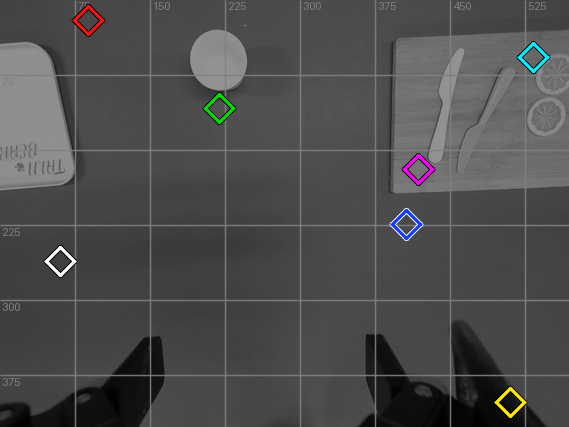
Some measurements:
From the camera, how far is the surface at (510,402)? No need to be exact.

91 millimetres

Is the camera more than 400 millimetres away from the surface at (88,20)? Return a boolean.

True

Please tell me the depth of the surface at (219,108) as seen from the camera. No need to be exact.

552 millimetres

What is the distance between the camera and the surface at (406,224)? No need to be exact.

589 millimetres

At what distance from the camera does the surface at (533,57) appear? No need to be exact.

525 millimetres

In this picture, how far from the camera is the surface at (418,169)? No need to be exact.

556 millimetres

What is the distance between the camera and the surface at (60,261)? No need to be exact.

606 millimetres

